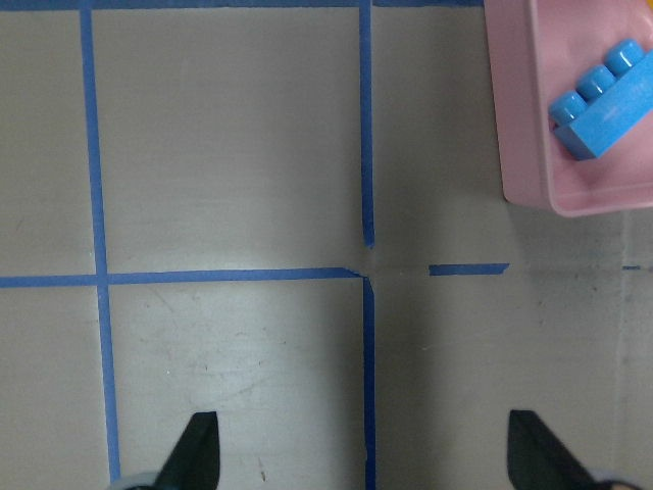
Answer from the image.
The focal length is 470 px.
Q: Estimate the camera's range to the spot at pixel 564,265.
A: 440 millimeters
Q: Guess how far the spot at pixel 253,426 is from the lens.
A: 445 millimeters
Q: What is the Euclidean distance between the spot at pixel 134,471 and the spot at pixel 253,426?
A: 120 millimeters
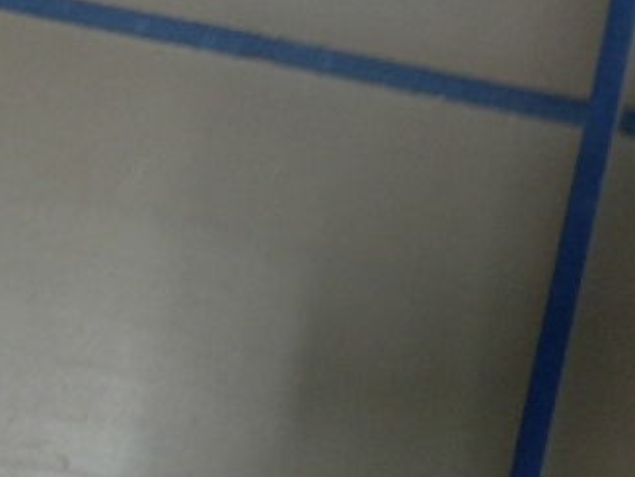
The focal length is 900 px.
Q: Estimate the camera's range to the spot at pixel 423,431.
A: 323 millimeters
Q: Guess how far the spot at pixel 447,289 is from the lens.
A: 327 millimeters
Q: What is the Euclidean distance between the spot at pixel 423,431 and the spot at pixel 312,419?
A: 40 millimeters
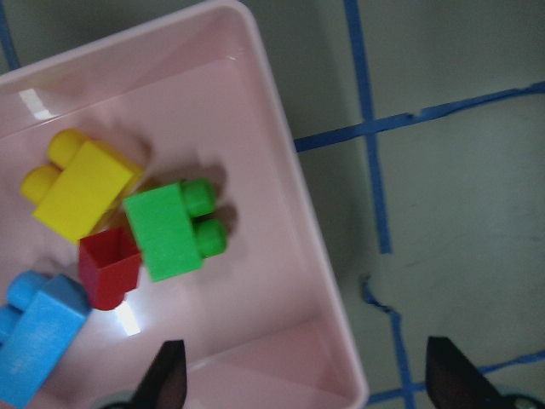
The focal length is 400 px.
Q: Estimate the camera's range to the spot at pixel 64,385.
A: 328 millimeters
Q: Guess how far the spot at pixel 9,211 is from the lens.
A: 294 millimeters
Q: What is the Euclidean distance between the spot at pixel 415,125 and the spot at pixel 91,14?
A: 248 millimeters
